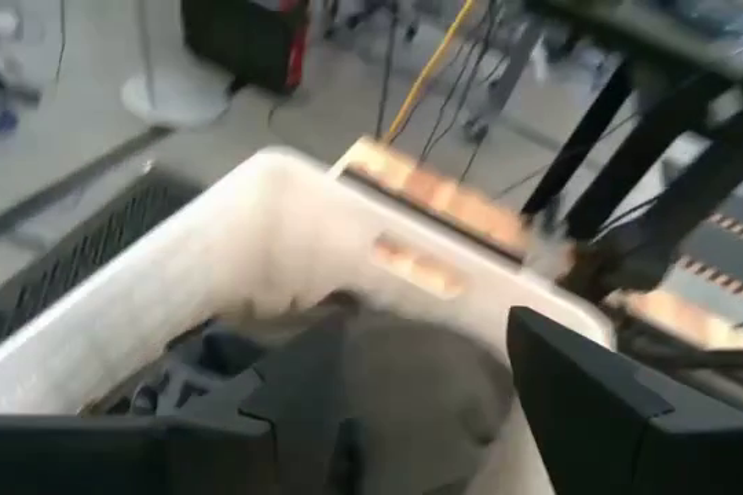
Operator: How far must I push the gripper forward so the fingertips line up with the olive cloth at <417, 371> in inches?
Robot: 6.1
